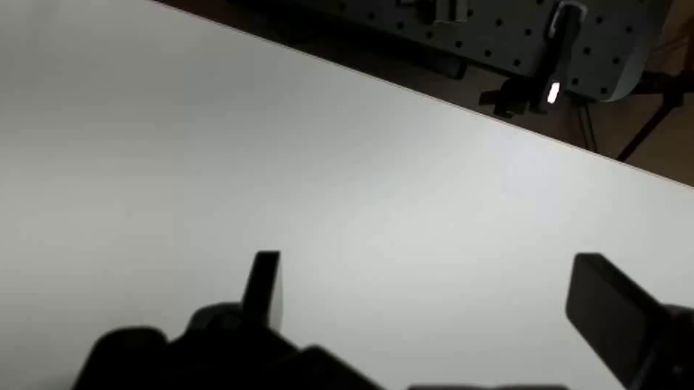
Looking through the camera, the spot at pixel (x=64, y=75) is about 0.579 metres away.
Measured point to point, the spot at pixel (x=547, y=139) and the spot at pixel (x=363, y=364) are 0.330 metres apart.
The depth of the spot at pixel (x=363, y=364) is 0.634 metres.
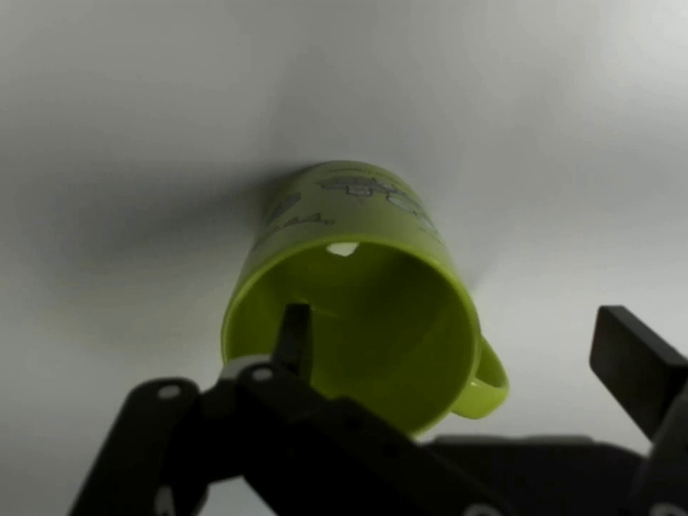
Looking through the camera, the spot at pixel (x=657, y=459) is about 0.080 metres away.
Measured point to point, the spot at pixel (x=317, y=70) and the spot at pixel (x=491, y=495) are 0.193 metres apart.
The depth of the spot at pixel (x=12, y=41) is 0.222 metres.
